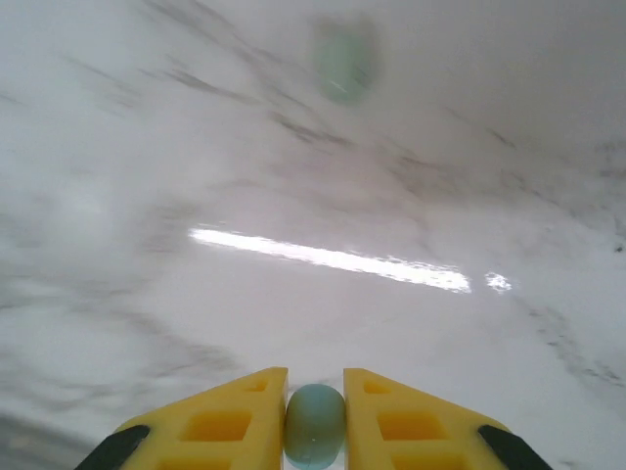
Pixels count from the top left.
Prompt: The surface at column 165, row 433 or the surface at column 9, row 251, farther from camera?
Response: the surface at column 9, row 251

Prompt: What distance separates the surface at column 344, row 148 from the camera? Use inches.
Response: 5.5 inches

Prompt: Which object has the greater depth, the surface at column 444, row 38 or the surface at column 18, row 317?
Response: the surface at column 18, row 317

